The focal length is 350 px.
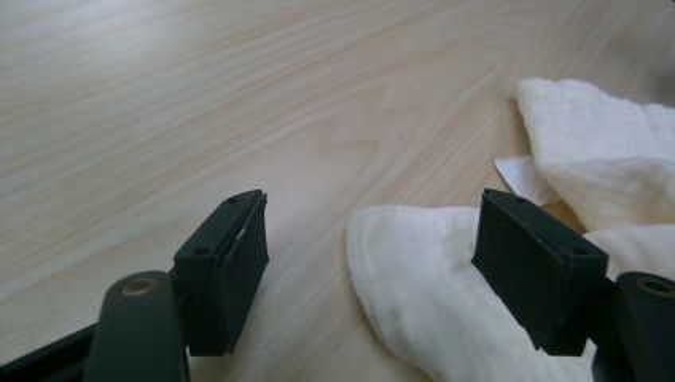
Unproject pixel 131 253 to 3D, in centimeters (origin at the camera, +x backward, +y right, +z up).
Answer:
(-10.9, -6.5, -2.0)

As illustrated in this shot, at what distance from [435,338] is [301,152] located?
8.7 centimetres

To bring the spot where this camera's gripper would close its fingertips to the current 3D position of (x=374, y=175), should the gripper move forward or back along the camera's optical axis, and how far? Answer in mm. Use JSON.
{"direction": "forward", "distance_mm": 37}

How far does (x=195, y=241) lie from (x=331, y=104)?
108mm

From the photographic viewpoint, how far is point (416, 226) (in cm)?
14.0

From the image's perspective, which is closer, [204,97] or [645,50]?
[204,97]

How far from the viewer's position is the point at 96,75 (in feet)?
0.447

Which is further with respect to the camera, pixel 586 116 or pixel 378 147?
pixel 586 116

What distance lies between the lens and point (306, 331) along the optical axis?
4.44 inches

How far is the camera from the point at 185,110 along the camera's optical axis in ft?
0.458

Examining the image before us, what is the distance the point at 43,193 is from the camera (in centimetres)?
11.1

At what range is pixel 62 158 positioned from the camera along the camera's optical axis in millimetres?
117

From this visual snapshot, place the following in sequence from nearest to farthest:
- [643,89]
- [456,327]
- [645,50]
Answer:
[456,327] → [643,89] → [645,50]

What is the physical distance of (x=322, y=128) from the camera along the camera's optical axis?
0.155 m

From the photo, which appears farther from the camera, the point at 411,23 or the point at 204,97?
the point at 411,23

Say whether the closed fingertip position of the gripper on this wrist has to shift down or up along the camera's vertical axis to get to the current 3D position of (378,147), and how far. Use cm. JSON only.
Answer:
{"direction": "up", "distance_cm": 2.6}

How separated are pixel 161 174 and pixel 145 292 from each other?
0.235 ft

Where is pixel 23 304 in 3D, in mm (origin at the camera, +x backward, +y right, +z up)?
(-96, -88, -32)

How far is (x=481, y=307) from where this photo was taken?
0.408ft

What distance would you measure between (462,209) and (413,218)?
25mm

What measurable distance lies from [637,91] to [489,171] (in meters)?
0.181

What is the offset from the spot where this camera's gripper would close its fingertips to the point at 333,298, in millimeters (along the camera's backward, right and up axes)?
(-8, -12, -31)

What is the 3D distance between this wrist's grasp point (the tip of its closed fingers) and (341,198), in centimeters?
2.9

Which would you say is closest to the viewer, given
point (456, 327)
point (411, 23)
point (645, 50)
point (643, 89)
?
point (456, 327)

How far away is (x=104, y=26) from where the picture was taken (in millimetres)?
148

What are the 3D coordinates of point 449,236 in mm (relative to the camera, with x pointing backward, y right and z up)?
(-139, 46, -19)

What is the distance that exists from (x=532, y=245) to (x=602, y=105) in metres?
0.167
